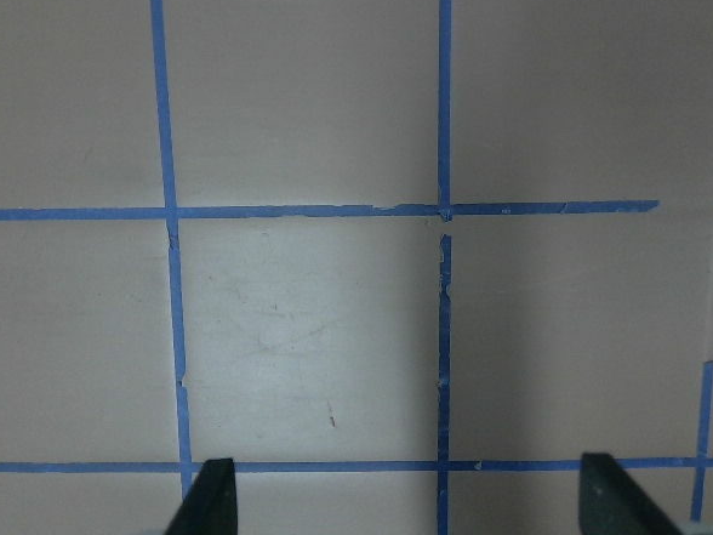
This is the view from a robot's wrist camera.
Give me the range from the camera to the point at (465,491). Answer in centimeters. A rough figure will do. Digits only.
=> 53
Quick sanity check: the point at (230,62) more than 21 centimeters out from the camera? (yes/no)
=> Yes.
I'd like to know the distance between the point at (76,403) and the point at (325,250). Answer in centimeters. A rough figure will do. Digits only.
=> 27
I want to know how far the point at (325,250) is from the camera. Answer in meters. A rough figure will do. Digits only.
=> 0.50
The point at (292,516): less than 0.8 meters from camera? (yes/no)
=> Yes.
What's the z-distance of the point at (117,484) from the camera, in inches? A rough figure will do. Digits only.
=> 21
